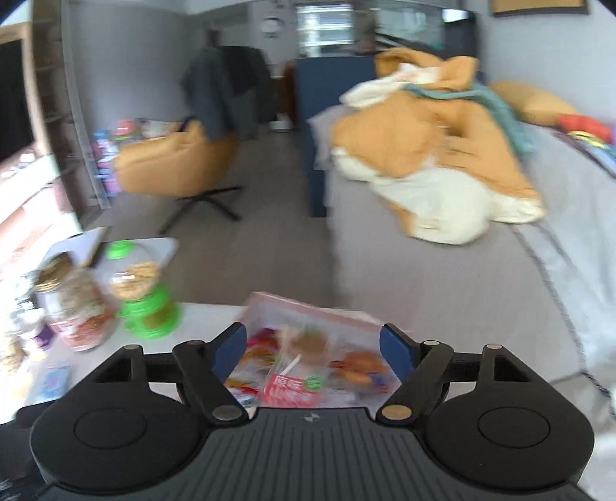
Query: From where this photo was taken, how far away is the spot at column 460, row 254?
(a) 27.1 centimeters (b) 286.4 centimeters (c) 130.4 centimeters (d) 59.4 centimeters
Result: (d) 59.4 centimeters
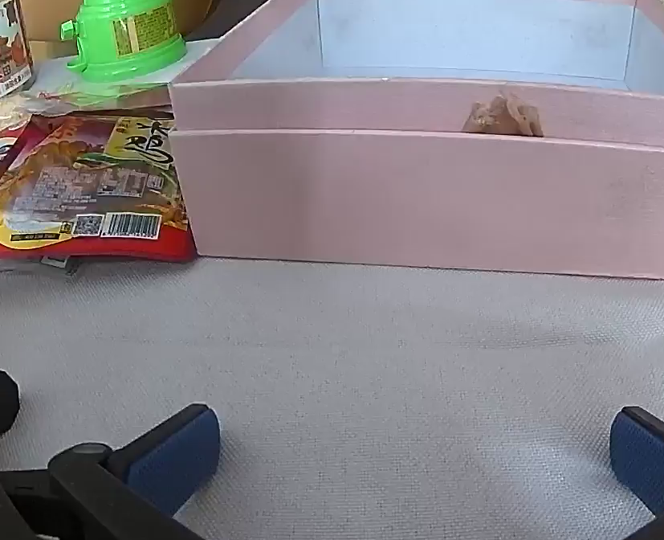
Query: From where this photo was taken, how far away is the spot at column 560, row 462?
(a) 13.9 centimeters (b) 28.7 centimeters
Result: (a) 13.9 centimeters
